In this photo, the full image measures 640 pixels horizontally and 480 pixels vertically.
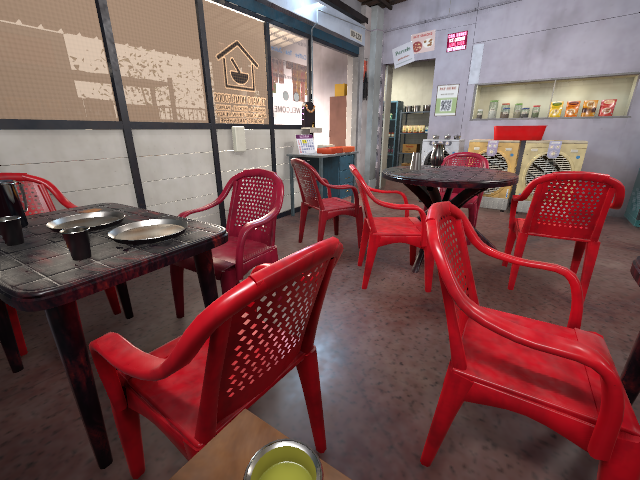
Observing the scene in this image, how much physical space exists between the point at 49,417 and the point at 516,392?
5.678 ft

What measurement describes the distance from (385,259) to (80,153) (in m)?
2.522

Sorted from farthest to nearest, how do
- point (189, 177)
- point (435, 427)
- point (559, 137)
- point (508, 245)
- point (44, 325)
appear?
1. point (559, 137)
2. point (189, 177)
3. point (508, 245)
4. point (44, 325)
5. point (435, 427)

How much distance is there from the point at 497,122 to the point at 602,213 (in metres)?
3.291

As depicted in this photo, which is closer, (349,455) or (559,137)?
(349,455)

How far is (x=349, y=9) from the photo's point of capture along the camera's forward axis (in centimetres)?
444.2

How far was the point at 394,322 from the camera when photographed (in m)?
1.901

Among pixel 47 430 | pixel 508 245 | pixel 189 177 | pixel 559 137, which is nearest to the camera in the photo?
pixel 47 430

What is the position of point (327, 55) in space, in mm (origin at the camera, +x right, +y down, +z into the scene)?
(141, -3459, 5835)

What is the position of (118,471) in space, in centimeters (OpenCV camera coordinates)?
(-69.5, 79.9, 107.4)

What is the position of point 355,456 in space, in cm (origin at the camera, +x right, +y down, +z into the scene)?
(12.8, 78.0, 112.1)

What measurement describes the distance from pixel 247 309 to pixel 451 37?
5.561 metres

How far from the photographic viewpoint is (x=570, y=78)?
406.1 centimetres

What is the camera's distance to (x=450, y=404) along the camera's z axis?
0.961m

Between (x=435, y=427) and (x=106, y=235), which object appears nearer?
(x=435, y=427)

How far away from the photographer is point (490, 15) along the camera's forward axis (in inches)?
171.02

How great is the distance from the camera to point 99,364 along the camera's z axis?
0.801m

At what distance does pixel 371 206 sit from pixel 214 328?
441.4cm

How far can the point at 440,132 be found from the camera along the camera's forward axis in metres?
5.114

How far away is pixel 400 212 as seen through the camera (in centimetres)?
444.4

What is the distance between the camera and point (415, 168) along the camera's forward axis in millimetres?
2887

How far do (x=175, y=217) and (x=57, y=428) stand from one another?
0.954m

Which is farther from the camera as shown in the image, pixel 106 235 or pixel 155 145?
pixel 155 145
